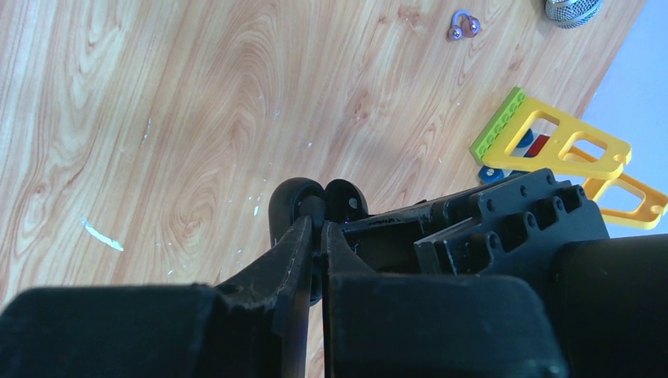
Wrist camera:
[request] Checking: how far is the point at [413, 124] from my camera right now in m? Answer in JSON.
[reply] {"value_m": 0.338}
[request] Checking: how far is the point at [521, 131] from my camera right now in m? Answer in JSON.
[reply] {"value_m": 0.398}
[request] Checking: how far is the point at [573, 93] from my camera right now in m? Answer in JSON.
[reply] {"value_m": 0.496}
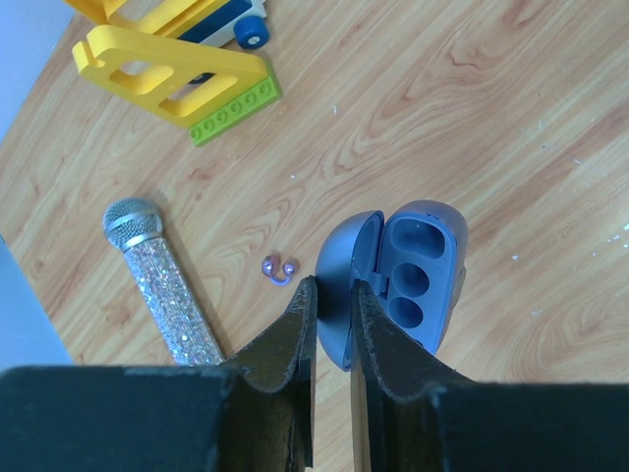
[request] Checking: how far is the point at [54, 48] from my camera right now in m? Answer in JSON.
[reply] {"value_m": 0.484}
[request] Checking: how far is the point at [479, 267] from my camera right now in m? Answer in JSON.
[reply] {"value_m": 0.293}
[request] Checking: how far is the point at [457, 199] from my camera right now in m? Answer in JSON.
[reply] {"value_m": 0.297}
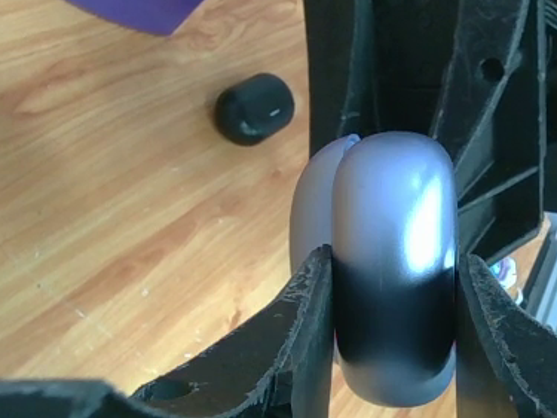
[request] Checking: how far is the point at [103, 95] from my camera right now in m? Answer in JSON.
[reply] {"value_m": 0.364}
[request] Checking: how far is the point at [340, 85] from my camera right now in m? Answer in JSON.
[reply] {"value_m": 0.210}
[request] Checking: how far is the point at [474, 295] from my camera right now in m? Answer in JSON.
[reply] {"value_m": 0.110}
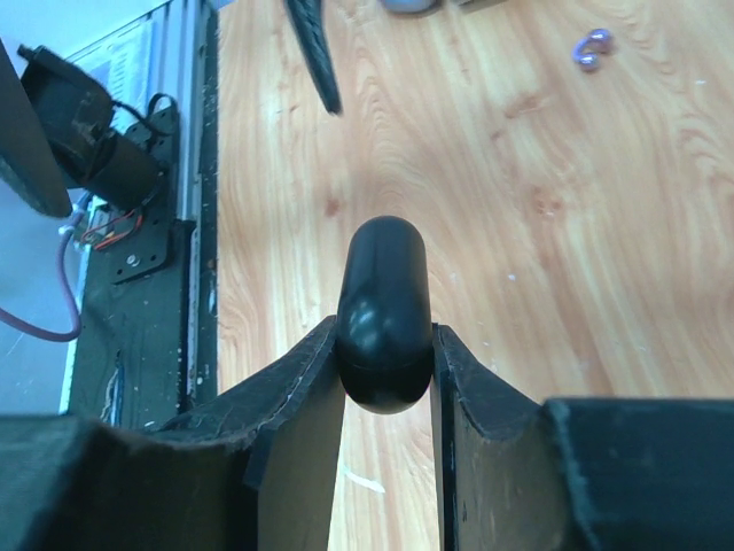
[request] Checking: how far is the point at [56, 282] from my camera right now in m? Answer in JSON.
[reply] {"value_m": 0.526}
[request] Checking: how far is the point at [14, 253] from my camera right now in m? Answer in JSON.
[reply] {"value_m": 0.580}
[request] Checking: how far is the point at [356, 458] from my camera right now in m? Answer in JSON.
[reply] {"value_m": 0.318}
